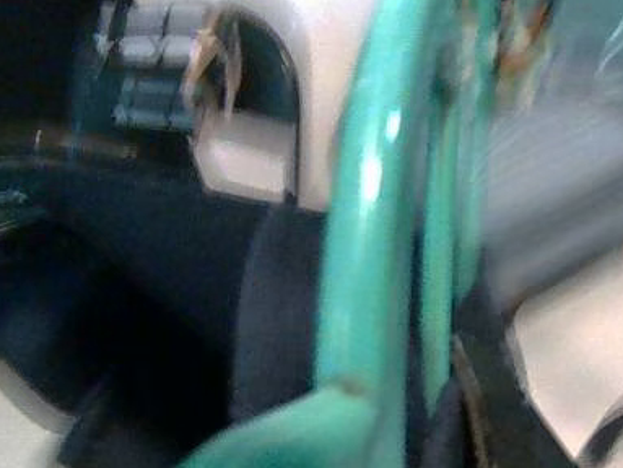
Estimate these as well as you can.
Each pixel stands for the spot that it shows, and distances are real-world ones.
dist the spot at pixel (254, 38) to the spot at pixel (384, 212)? 80.8 cm.
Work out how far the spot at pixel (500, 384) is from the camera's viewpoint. 8.3 cm.
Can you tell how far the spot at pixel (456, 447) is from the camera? 7.5 cm.
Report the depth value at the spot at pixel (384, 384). 5.9 cm.
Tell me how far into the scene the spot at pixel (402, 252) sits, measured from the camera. 6.1 cm.
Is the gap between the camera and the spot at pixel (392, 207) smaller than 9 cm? Yes.
